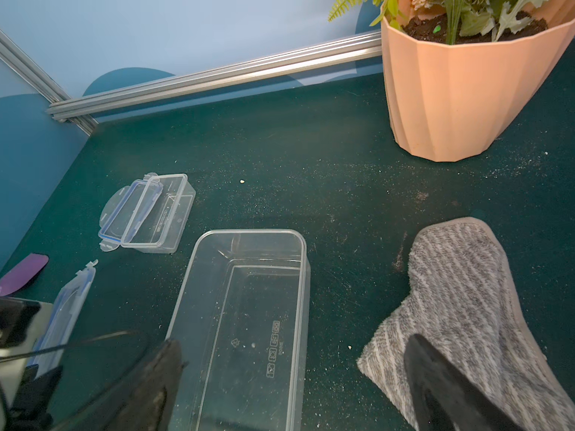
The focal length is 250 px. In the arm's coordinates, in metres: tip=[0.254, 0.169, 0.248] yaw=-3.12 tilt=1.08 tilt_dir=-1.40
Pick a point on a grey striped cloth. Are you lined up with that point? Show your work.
Grey striped cloth: pixel (468, 291)
Where the gripper would land if lowered vertically: (346, 382)
Error right in the image ≈ 0.141 m
Error up in the image ≈ 0.077 m
Image right, in the arm's axes = (cos(yaw), sin(yaw)) = (cos(-3.12), sin(-3.12)) = (-1.000, -0.022)
Image up, in the arm's axes = (-sin(yaw), cos(yaw)) = (0.022, -1.000)
Move = error right · image right + error up · image up = 0.141 · (-1.000, -0.022) + 0.077 · (0.022, -1.000) = (-0.139, -0.080) m
New position = tip + move = (0.254, 0.169) + (-0.139, -0.080) = (0.115, 0.089) m
Length of the move = √((-0.139)² + (-0.080)²) = 0.160 m
Lined up (within 0.02 m)? 0.160 ≥ 0.02, so no
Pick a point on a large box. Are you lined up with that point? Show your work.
Large box: pixel (247, 329)
Where the gripper would land if lowered vertically: (346, 382)
Error right in the image ≈ -0.125 m
Error up in the image ≈ 0.058 m
Image right, in the arm's axes = (cos(yaw), sin(yaw)) = (cos(-3.12), sin(-3.12)) = (-1.000, -0.022)
Image up, in the arm's axes = (-sin(yaw), cos(yaw)) = (0.022, -1.000)
Move = error right · image right + error up · image up = -0.125 · (-1.000, -0.022) + 0.058 · (0.022, -1.000) = (0.126, -0.055) m
New position = tip + move = (0.254, 0.169) + (0.126, -0.055) = (0.380, 0.114) m
Length of the move = √(0.126² + (-0.055)²) = 0.137 m
Lined up (within 0.02 m)? 0.137 ≥ 0.02, so no
